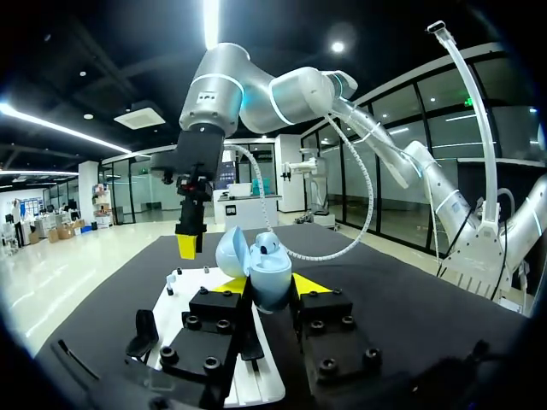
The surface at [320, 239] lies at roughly 0.53 meters from the camera.
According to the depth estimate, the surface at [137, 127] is 2.43 meters from the camera.
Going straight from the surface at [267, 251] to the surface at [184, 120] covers 0.24 meters.
